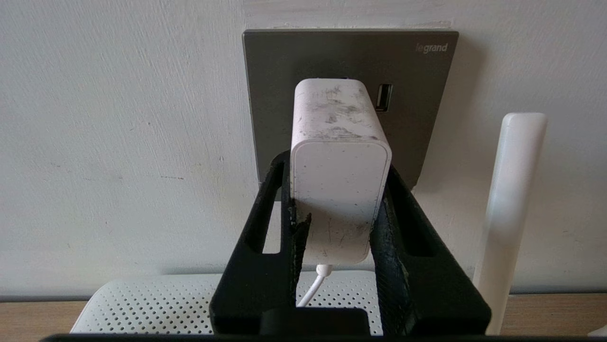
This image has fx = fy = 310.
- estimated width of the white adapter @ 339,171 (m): 0.03
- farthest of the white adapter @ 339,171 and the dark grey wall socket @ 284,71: dark grey wall socket
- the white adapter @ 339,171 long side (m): 0.07
